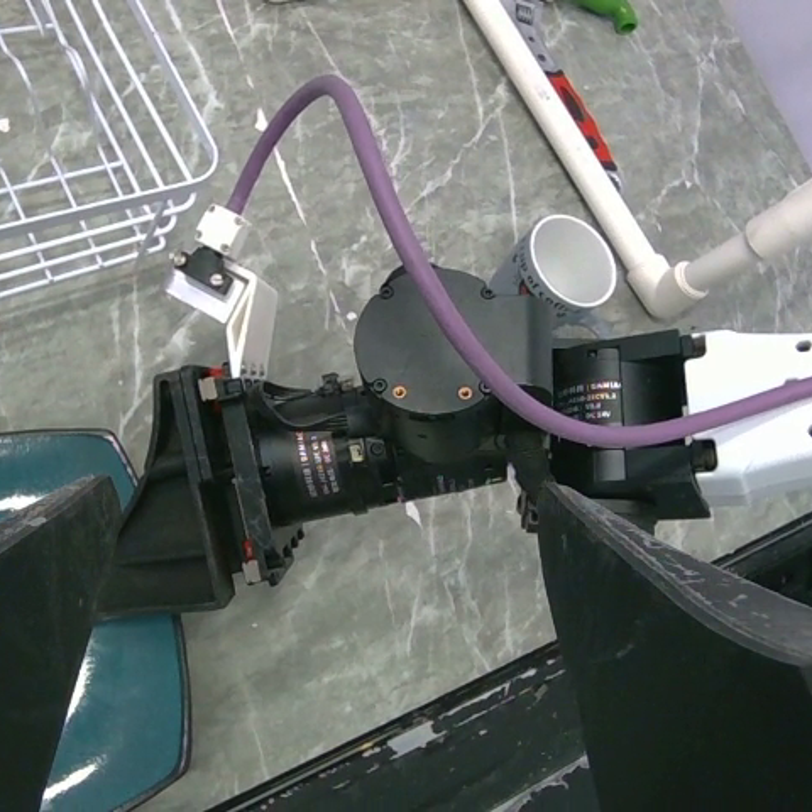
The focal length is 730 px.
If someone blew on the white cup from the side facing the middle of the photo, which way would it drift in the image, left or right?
right
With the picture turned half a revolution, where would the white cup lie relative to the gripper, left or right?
left
